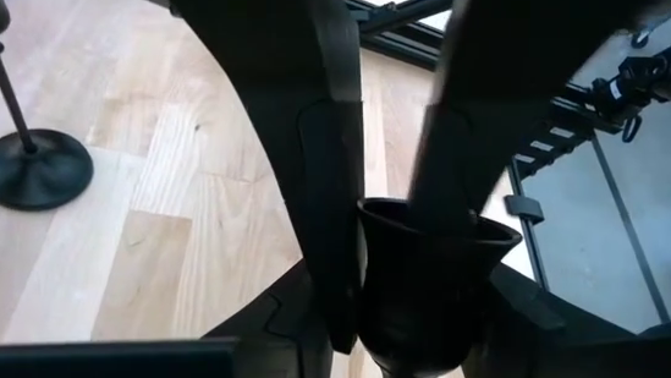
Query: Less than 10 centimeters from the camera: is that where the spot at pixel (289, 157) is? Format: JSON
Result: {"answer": true}
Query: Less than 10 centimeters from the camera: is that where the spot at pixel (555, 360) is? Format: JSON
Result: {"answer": true}
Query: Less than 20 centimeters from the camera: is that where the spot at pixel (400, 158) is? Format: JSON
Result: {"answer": false}
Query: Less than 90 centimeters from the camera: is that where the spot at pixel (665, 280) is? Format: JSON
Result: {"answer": false}
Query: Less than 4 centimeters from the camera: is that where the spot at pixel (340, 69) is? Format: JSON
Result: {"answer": false}
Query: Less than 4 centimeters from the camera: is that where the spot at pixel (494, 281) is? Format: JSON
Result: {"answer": false}
